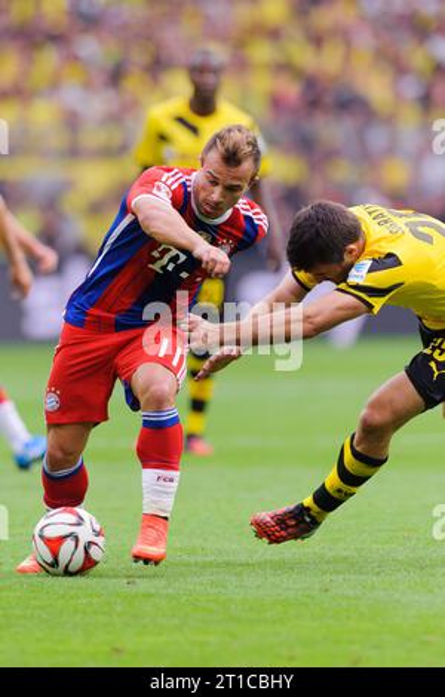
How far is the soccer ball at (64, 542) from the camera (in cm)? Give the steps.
Edges: (32, 542), (105, 542)
Physical span ≈ 30.3 cm
Span in pixels = 105 - 32 = 73 px
Focal length ≈ 2950 px
Depth = focal length * physical span / span in pixels = 2950 * 30.3 / 73 = 1224.5 cm
